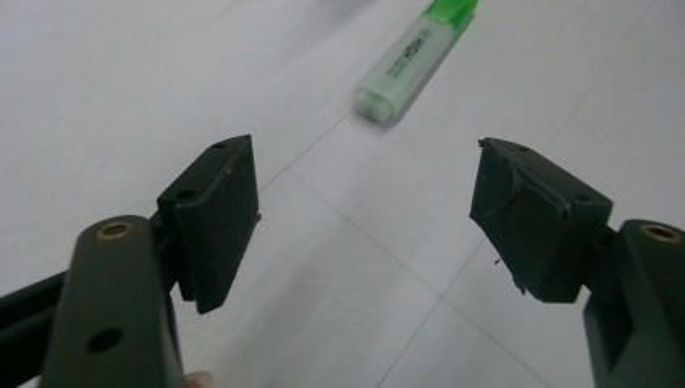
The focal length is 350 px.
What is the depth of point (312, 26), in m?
0.220
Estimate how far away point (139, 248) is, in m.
0.069
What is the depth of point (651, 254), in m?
0.065
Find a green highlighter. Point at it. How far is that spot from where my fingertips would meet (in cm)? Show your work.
Where the fingertips would meet: pixel (358, 179), depth ≈ 10.8 cm
Green highlighter: pixel (388, 86), depth ≈ 17.9 cm
Ahead = object depth - fingertip depth = 17.9 - 10.8 = 7.1 cm
Right of the fingertips ≈ 1.9 cm
Down from the fingertips ≈ -5.0 cm
Distance = √(ahead² + right² + down²) = √(7.1² + 1.9² + (-5.0)²) = 8.9 cm
